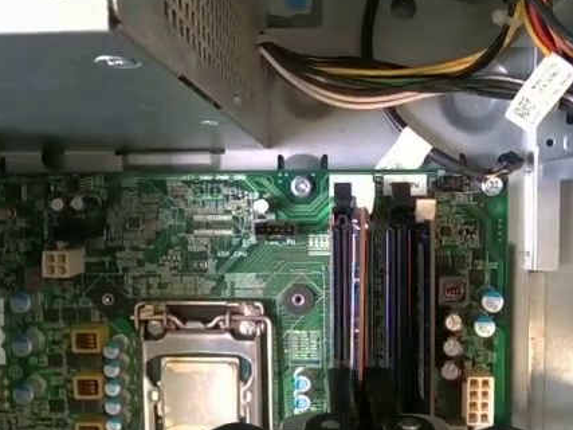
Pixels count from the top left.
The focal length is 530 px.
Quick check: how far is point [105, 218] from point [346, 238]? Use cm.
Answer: 9.4 centimetres
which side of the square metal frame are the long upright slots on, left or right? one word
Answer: Right
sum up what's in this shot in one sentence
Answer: The inside of an open computer case, with a green motherboard, a processor socket, memory slots and a bundle of coloured wires at the top.
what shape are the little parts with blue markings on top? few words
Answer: Round, short cylinders
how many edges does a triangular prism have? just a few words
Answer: Nine edges
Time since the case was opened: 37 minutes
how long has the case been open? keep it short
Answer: 37 minutes
